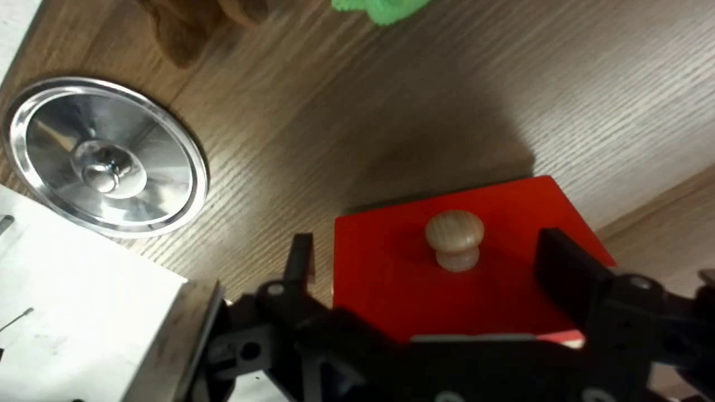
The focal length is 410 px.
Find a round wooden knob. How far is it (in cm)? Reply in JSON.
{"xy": [455, 238], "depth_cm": 16.7}
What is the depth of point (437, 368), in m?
0.078
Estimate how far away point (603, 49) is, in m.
0.177
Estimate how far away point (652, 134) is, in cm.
20.3
